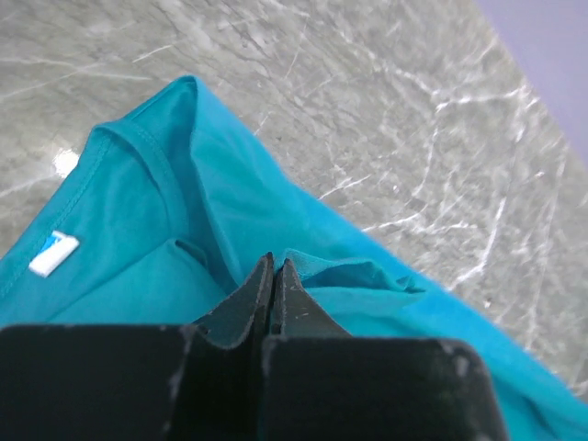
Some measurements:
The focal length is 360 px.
Q: Measure the straight-line distance from the surface at <544, 235> to the surface at <272, 139>. No need to be exact.
A: Approximately 15 inches.
Q: Measure the straight-line distance from the surface at <257, 55> to the surface at <213, 315>. No need to be exact.
A: Approximately 10 inches.
Q: Measure the straight-line distance from the surface at <565, 231> to the surface at <107, 240>. No need to be exact.
A: Approximately 22 inches.
Q: So how far away from us is the surface at <565, 231> in this picture? No need to be exact.
A: Approximately 19 inches.
Q: distance camera the surface at <213, 315>
No need to be exact.
A: Approximately 3 inches.
Q: Depth of the surface at <272, 139> from the viewer? No need to be exact.
A: Approximately 11 inches.
Q: From where this photo was taken, how far away is the surface at <226, 75>? No need to be exact.
A: Approximately 11 inches.
